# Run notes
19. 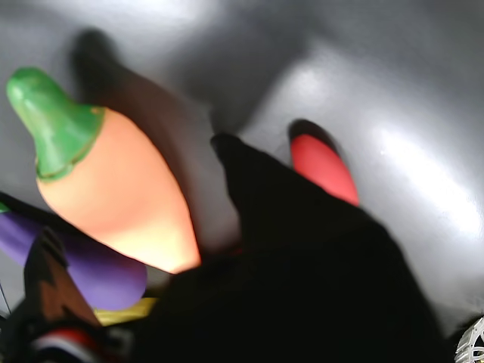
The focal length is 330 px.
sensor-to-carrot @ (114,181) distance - 0.10 meters
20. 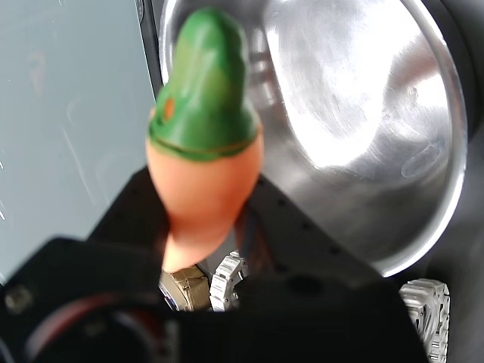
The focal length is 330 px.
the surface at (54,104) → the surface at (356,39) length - 0.35 meters
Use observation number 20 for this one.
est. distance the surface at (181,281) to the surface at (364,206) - 0.53 meters
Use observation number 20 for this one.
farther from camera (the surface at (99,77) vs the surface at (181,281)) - The surface at (181,281)
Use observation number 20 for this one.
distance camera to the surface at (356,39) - 0.20 meters
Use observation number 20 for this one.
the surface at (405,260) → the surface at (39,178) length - 0.42 meters
